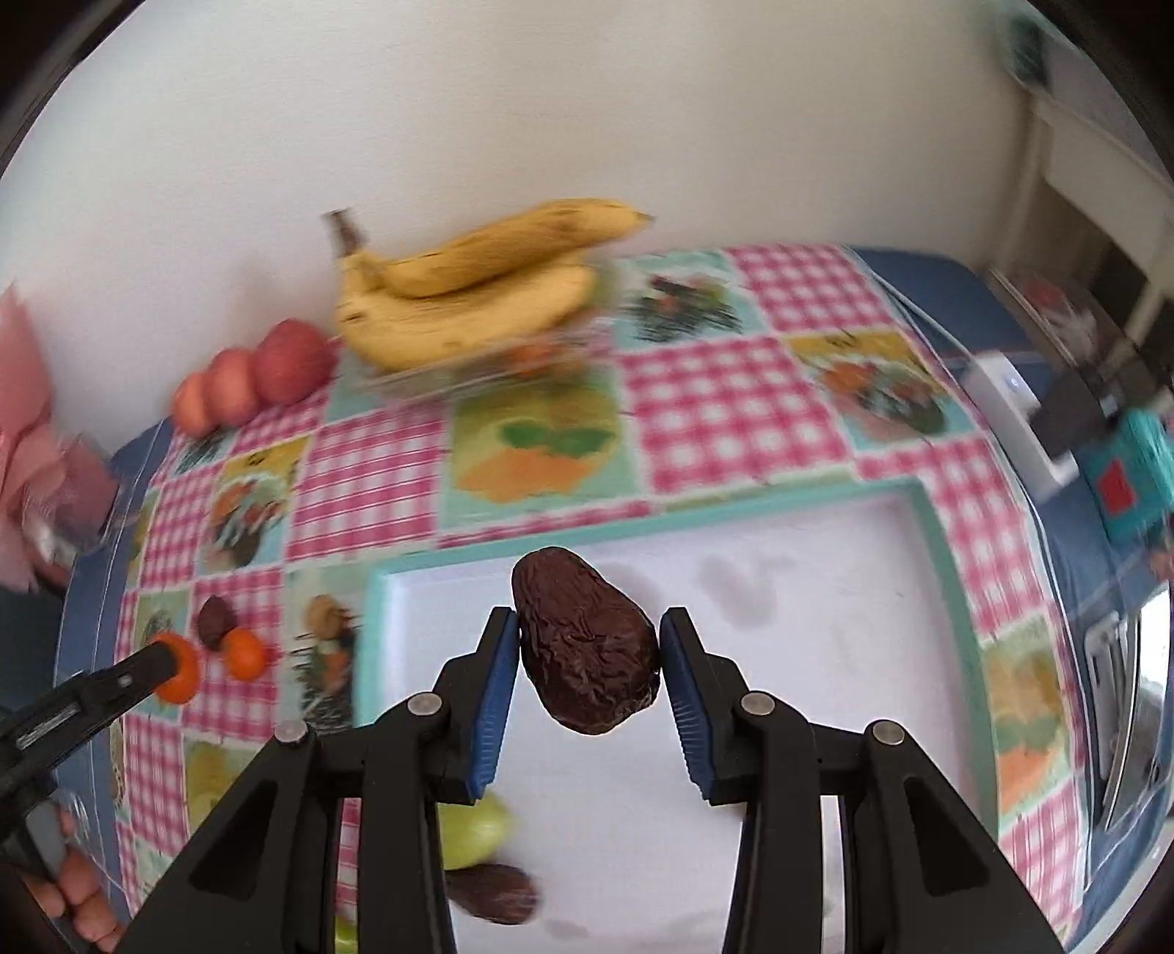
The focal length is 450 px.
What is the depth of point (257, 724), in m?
0.207
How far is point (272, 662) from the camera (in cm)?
22.8
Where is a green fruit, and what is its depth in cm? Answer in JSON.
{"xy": [475, 833], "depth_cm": 14.3}
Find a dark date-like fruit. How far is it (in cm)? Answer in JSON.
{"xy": [213, 621], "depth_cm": 21.9}
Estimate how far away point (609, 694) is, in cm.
10.0
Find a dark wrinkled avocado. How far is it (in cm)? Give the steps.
Location: (588, 643)
Opposite edges: (523, 665), (638, 606)
Size in pixels = √((638 - 523)² + (665 - 606)²) = 129 px
Real size ≈ 3.3 cm
Depth = focal length × real size / size in pixels = 450 × 3.3 / 129 = 11.5 cm
